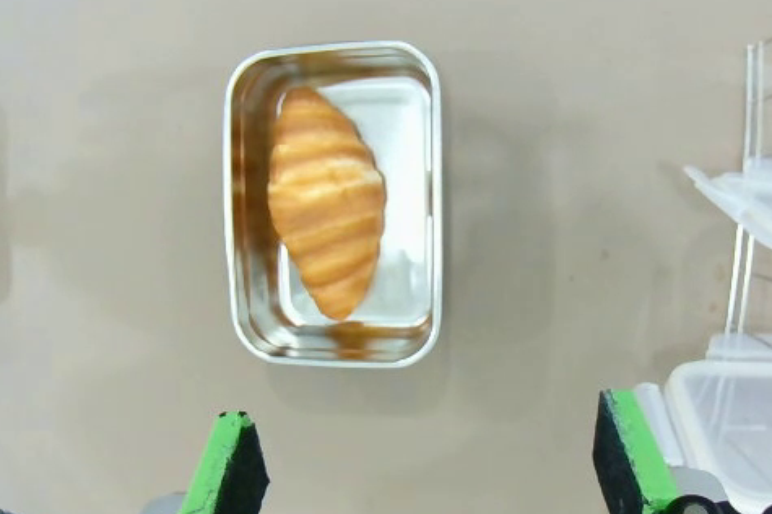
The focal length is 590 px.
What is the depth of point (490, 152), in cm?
36.6
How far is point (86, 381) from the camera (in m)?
0.430
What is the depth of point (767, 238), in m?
0.222
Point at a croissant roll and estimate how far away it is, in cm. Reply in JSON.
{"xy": [324, 178], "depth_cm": 33.6}
